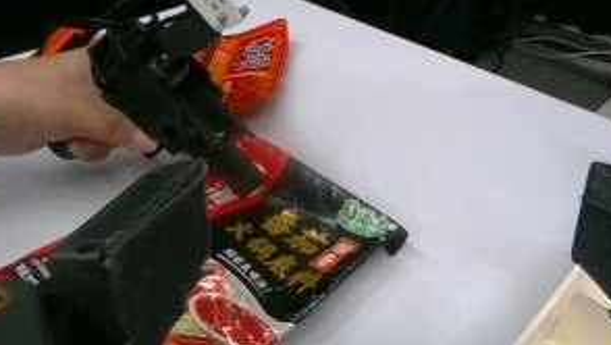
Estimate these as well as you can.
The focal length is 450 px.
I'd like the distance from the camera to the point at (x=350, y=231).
11.3 inches
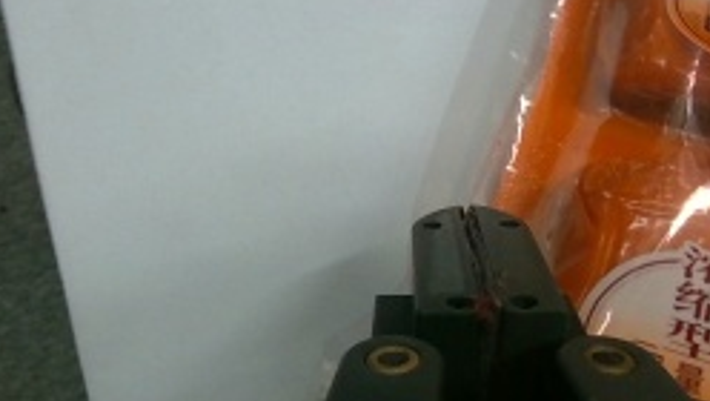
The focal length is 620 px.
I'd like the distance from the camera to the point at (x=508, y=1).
6.0 inches
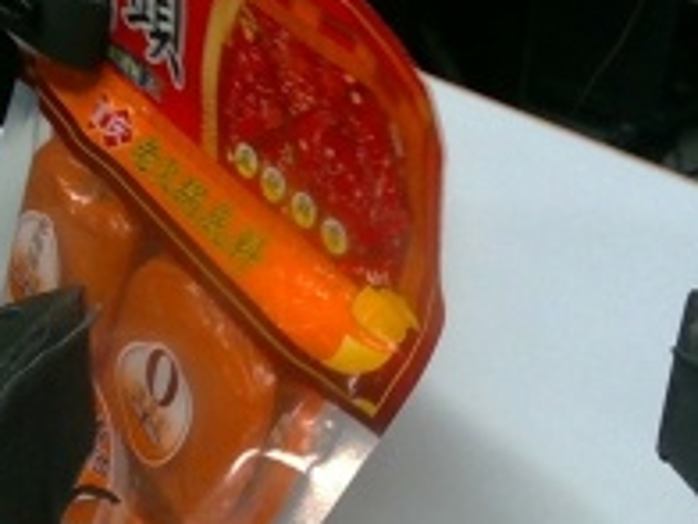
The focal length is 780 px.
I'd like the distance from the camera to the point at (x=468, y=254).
17.1 inches
